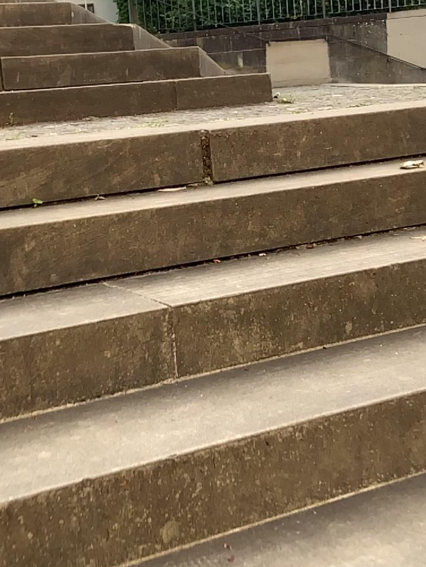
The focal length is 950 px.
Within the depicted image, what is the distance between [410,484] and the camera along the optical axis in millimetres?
1675

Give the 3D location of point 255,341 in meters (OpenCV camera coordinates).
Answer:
(0.08, 0.12, 1.93)

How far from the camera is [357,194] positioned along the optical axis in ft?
8.01

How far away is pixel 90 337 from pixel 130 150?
2.70ft

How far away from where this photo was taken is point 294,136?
267cm

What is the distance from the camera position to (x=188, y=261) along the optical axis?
7.19 ft

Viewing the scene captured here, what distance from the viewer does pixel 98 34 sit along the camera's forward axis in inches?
182

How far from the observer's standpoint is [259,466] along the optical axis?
1.56 m

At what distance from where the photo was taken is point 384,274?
2.09 meters

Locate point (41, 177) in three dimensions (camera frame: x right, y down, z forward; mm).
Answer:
(-421, -261, 2296)

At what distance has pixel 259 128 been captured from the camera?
267cm

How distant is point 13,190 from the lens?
2253mm

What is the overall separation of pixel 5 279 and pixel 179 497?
2.33 ft

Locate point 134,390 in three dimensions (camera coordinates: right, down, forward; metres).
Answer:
(-0.15, 0.20, 1.78)
